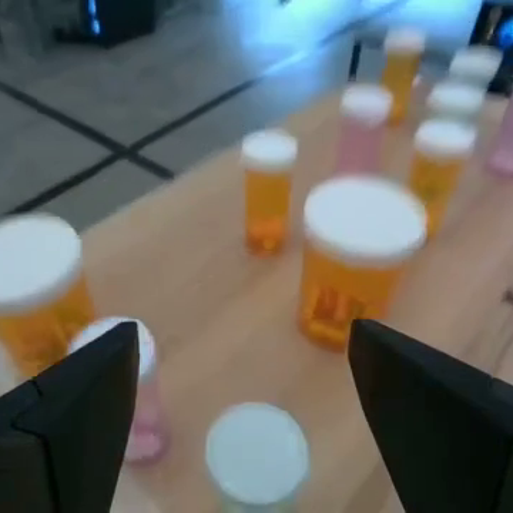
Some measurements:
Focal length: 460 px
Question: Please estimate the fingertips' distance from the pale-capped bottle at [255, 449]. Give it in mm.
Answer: It measures 32 millimetres.

